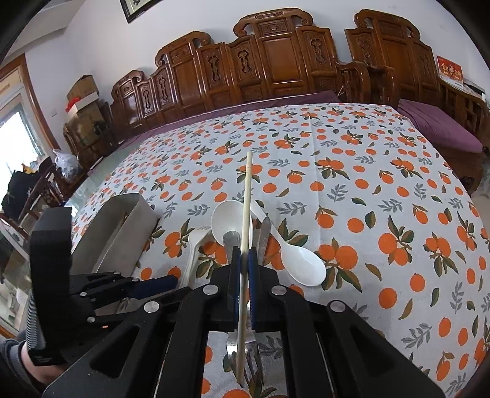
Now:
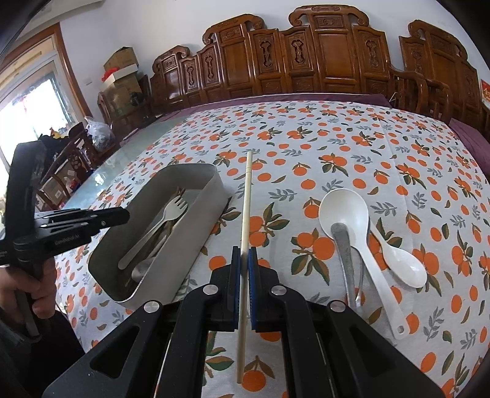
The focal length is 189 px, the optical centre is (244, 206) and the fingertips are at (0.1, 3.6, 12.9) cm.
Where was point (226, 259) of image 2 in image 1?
[152, 270]
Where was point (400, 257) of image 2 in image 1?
[300, 256]
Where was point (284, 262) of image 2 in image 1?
[192, 268]
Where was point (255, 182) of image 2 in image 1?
[179, 202]
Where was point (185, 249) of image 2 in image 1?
[121, 265]
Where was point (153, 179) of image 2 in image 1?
[101, 210]
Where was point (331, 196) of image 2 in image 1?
[221, 208]
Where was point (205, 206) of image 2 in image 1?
[134, 229]
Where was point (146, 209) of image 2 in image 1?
[100, 236]
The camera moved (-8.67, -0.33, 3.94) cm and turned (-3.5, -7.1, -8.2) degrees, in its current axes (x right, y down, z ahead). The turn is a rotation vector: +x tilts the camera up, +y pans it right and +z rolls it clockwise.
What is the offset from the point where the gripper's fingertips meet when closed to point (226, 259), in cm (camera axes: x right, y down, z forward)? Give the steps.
Same point in image 1: (152, 270)
Lens distortion: too large to triangulate
Depth by eye ≈ 20.5 cm
Right of the camera ≈ -2.0 cm
Down from the camera ≈ 5.9 cm
From the fingertips = (right, down, depth) − fingertips = (-2.0, 5.9, 20.5) − (0.1, 3.6, 12.9) = (-2.1, 2.3, 7.6) cm
Would closing now pinch that exact spot? no
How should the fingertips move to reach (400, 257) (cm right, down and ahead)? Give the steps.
Same point in image 1: (300, 256)
Lens distortion: too large to triangulate
Depth by eye ≈ 13.7 cm
Right of the camera ≈ 15.9 cm
Down from the camera ≈ 5.2 cm
From the fingertips = (right, down, depth) − fingertips = (15.9, 5.2, 13.7) − (0.1, 3.6, 12.9) = (15.8, 1.6, 0.8) cm
Would closing now pinch that exact spot? no
